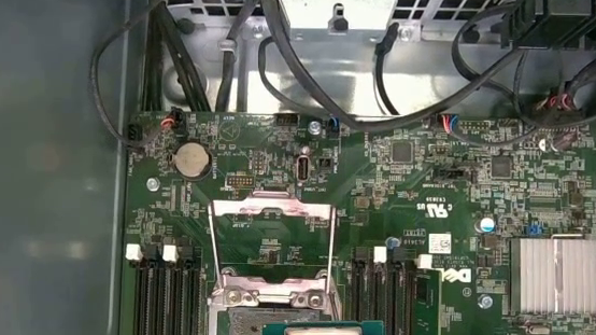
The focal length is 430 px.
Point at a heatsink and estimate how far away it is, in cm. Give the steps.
Location: (555, 273)
Endpoints: (555, 238), (555, 312)
Apparent size = 312 - 238 = 74 px
Real size ≈ 4.1 cm
Depth = focal length * real size / apparent size = 430 * 4.1 / 74 = 23.8 cm
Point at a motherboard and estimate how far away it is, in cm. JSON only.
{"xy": [483, 251], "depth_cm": 24.6}
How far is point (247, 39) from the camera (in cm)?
27.0
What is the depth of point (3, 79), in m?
0.150
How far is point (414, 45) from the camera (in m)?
0.269
